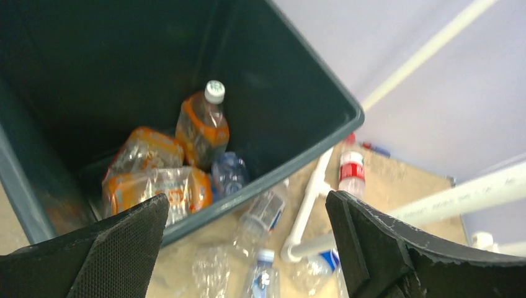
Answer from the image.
On a round trip from its current spot to the white cap at (214, 90) and back, does the gripper's outbound leg head left in the camera view? yes
To move the bin at (106, 61) toward the frame edge it is already nearest, should the wrist yaw right or left? right
